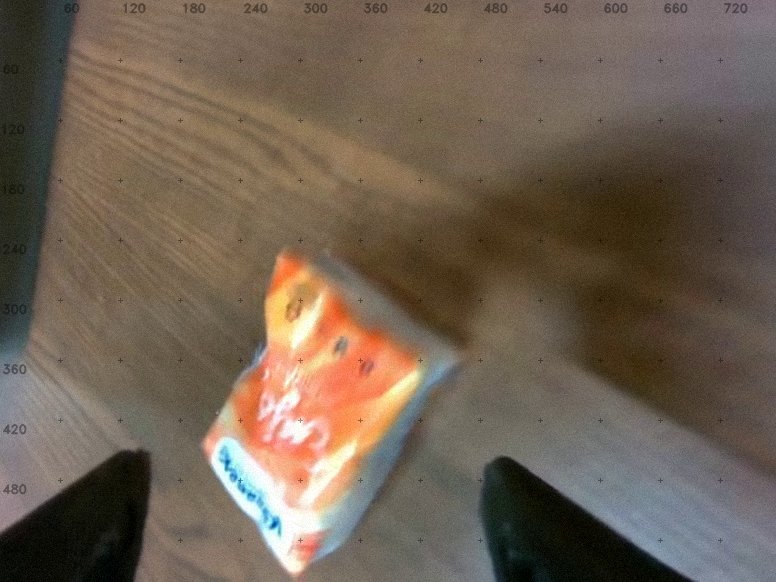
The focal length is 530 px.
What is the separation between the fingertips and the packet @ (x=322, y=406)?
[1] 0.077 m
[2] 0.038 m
[2]
